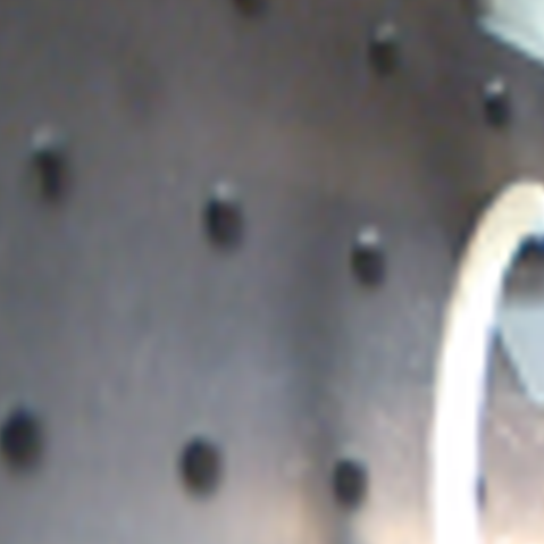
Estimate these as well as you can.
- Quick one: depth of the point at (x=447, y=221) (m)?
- 0.139 meters
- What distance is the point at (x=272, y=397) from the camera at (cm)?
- 12.0 centimeters
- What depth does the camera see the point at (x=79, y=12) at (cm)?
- 10.8 centimeters
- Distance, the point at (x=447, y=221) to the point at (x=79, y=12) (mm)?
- 63 millimeters
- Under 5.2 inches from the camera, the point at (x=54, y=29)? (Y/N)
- Y
